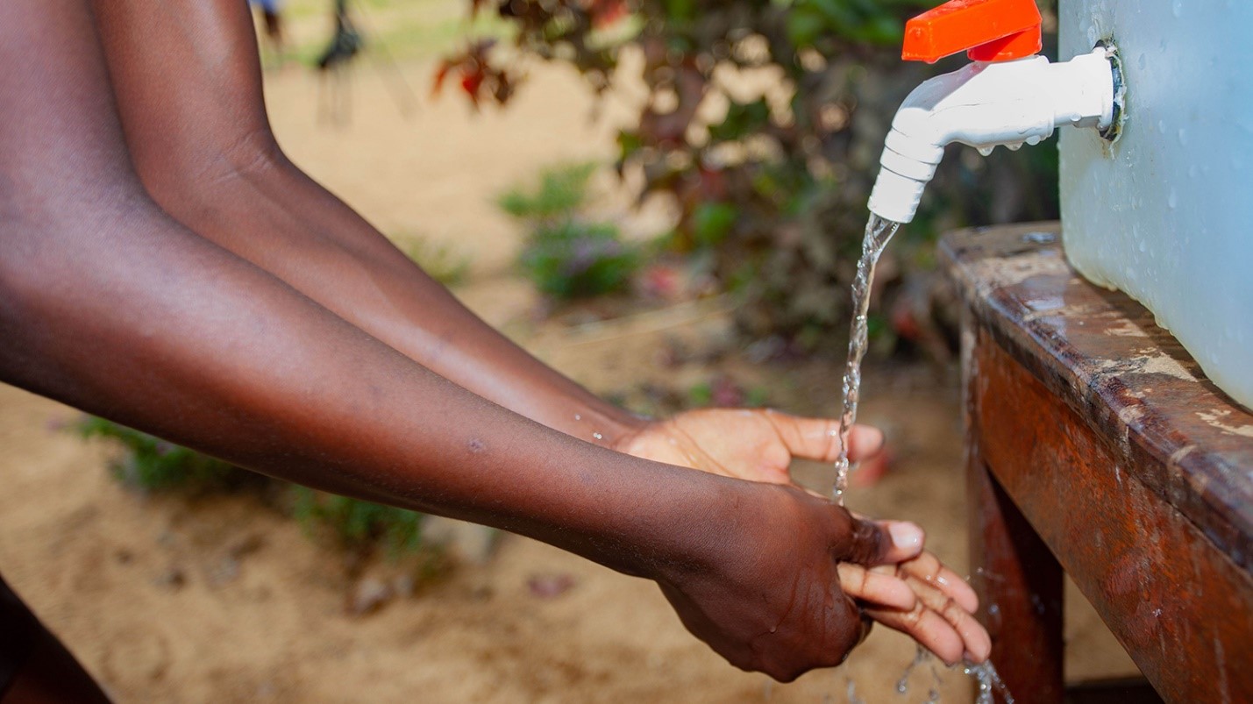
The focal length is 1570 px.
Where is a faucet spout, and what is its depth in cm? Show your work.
Position in the image: (987, 118)
Opposite edges: (879, 166), (1110, 63)
Size in the image = √((1110 - 879)² + (166 - 63)²) = 253 px
Real size ≈ 11.0 cm
Depth = focal length × real size / size in the image = 1570 × 11.0 / 253 = 68.3 cm
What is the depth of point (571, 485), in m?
0.675
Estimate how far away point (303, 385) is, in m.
0.633
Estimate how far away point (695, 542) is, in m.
0.700
